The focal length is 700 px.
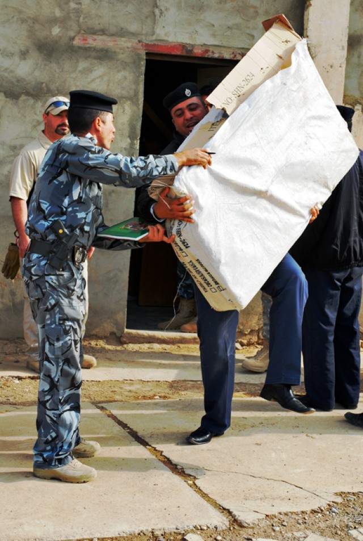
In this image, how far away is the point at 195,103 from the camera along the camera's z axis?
4.16m

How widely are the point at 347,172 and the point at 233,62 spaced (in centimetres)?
299

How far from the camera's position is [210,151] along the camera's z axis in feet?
10.7

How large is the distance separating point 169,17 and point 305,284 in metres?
3.41

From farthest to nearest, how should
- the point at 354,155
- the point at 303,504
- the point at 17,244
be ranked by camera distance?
the point at 17,244 → the point at 354,155 → the point at 303,504

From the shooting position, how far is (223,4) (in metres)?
6.36

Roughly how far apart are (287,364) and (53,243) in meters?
1.48

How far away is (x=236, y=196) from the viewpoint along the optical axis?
3297mm

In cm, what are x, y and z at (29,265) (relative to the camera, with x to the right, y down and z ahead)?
(-71, -2, 326)

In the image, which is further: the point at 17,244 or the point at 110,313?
the point at 110,313

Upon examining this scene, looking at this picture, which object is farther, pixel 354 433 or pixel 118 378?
pixel 118 378

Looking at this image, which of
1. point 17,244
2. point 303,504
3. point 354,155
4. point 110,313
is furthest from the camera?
point 110,313

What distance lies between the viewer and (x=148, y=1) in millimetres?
6184

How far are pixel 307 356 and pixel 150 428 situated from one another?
114cm

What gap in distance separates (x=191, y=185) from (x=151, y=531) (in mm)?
1498

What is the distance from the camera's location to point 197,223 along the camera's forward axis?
125 inches

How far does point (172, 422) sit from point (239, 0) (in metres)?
4.06

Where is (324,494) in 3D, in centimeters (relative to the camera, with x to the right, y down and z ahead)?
(67, 104, 324)

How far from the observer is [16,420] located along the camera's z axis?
418 centimetres

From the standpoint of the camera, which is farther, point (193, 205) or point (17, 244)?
point (17, 244)

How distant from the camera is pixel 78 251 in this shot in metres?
3.25

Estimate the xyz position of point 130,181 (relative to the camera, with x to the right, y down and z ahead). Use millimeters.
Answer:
(-228, -397, 3131)

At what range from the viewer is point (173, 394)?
516cm
